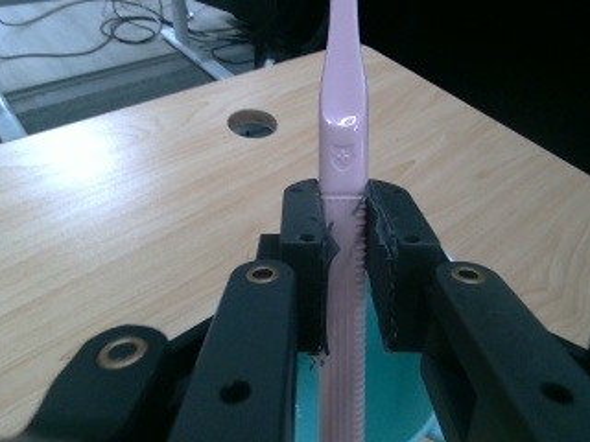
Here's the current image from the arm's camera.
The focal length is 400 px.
[request] How far back from the lens is the surface at (x=65, y=256)? (Unit: m) Roughly is fine.
[reply] 0.27 m
[request] how much farther is the surface at (x=17, y=23) compared to the surface at (x=561, y=295)
(Unit: m) Roughly is fine.
[reply] 1.36 m
[request] Where along the depth axis is the surface at (x=8, y=374), counting from the camera? (Unit: m) Roughly is fine.
[reply] 0.22 m
[request] Can you tell if the surface at (x=491, y=314) is more than 0.03 m away from the camera?
[reply] Yes
[request] If I'm looking through this camera, how far away is the surface at (x=201, y=308)? (Unit: m) Roughly is fine.
[reply] 0.26 m
[request] Find the depth of the surface at (x=397, y=212). (Unit: m) Roughly is fine.
[reply] 0.09 m
